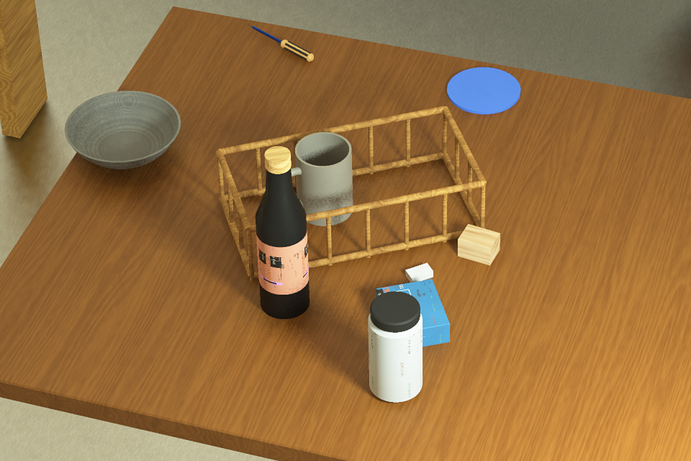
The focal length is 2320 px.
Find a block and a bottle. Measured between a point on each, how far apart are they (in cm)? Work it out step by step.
Block: at (479, 244), depth ≈ 285.2 cm
Bottle: at (281, 241), depth ≈ 271.7 cm
Difference in the image plane ≈ 23.9 cm
Depth difference = 285.2 − 271.7 = 13.5 cm
Total distance = √(difference in the image plane² + depth difference²) = √(23.9² + 13.5²) = 27.4 cm
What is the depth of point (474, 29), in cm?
481.3
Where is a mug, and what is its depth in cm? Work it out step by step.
Location: (324, 174)
Edges: (320, 132), (322, 211)
Apparent span = √((322 − 320)² + (211 − 132)²) = 79 px
Actual span ≈ 10.0 cm
Distance = focal length × actual span / apparent span = 2320 × 10.0 / 79 = 293.7 cm
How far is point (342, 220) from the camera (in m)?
2.930
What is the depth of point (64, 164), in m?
4.505
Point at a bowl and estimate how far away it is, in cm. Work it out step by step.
Location: (122, 129)
Edges: (65, 130), (179, 130)
Apparent span = 179 − 65 = 114 px
Actual span ≈ 14.9 cm
Distance = focal length × actual span / apparent span = 2320 × 14.9 / 114 = 303.2 cm
